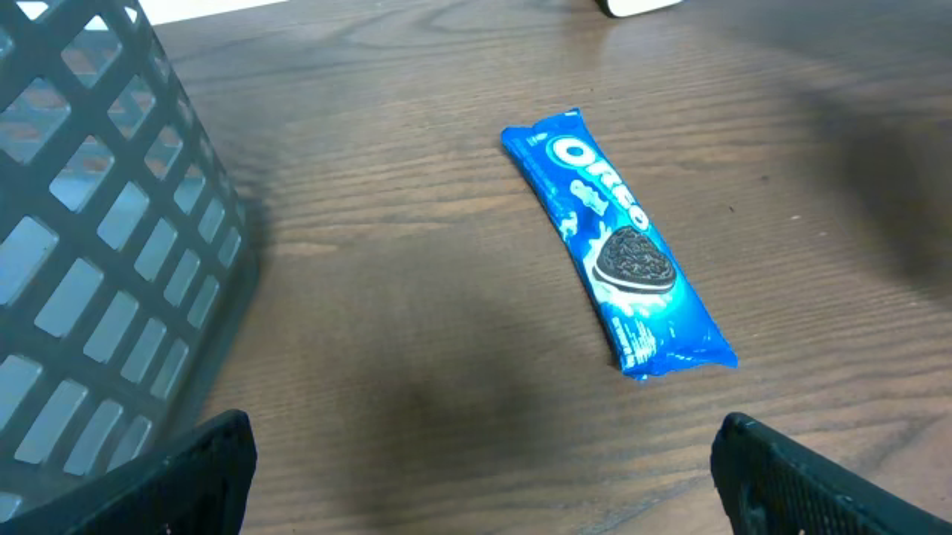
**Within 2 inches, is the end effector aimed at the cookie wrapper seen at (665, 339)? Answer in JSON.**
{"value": false}

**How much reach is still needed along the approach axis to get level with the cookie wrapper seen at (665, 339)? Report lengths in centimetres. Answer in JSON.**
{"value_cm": 13.1}

